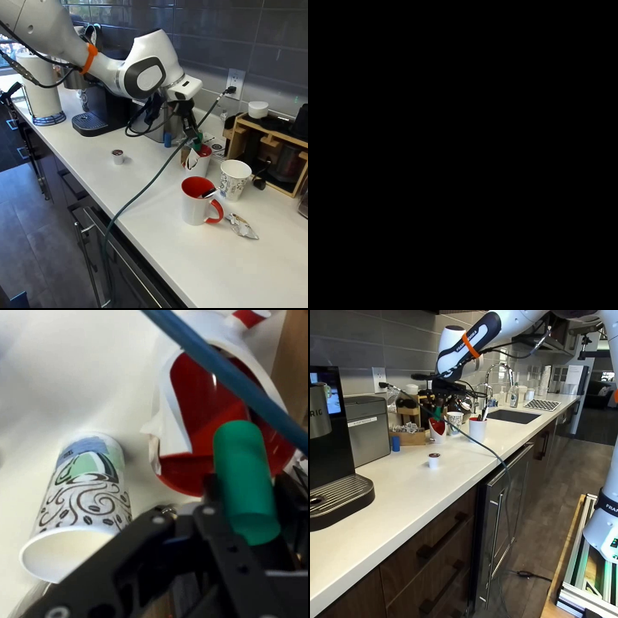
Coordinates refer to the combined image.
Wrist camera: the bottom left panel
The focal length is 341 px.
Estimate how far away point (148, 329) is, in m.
0.25
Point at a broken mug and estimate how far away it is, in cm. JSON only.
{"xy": [194, 398], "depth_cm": 21.5}
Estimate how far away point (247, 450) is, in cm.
17.2
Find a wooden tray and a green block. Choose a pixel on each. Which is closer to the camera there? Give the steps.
Wooden tray: at (298, 349), depth ≈ 24.0 cm
Green block: at (244, 466), depth ≈ 16.6 cm
Comparison: 16.6 < 24.0
Closer to the camera: green block
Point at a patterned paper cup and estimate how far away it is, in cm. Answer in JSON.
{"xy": [86, 498], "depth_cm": 25.6}
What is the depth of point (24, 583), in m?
0.52
